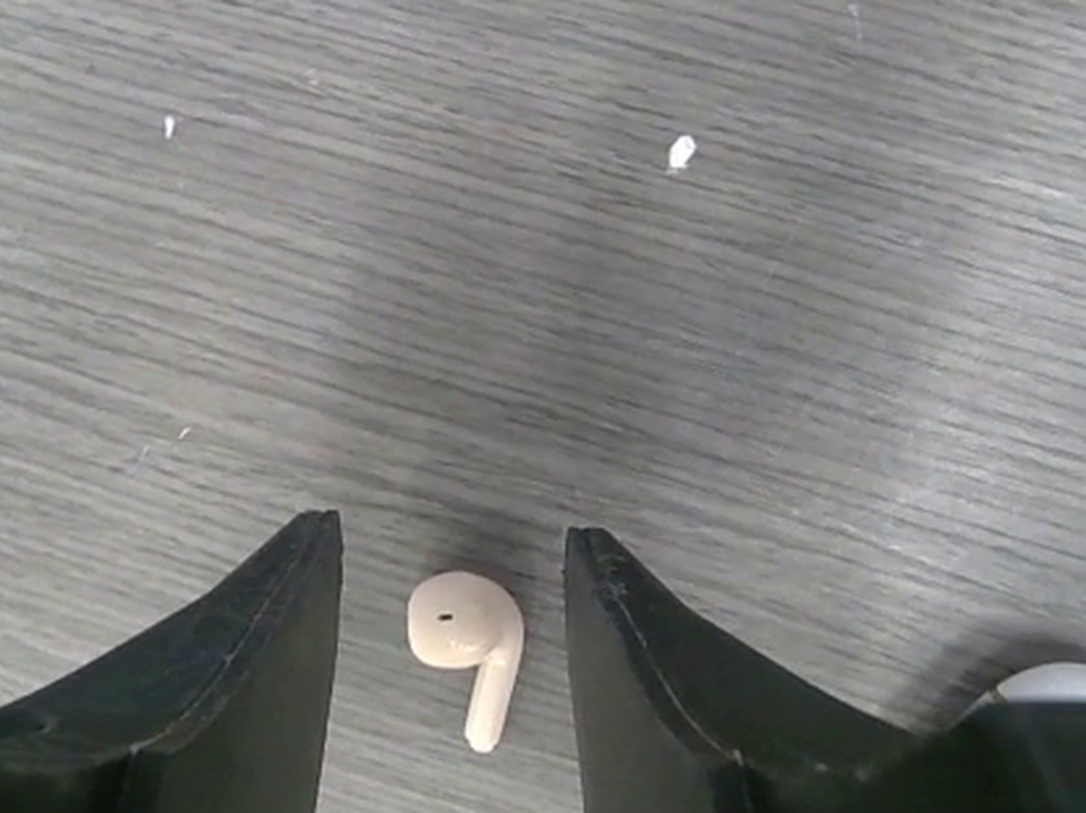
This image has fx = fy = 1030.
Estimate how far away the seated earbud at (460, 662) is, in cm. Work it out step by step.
True size: about 1.6 cm
Edge pixels: (422, 662), (519, 662)
Apparent size = 519 - 422 = 97 px
Distance = focal length * true size / apparent size = 1030 * 1.6 / 97 = 17.0 cm
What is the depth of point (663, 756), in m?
0.076
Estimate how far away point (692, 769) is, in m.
0.066
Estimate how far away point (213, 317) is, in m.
0.167
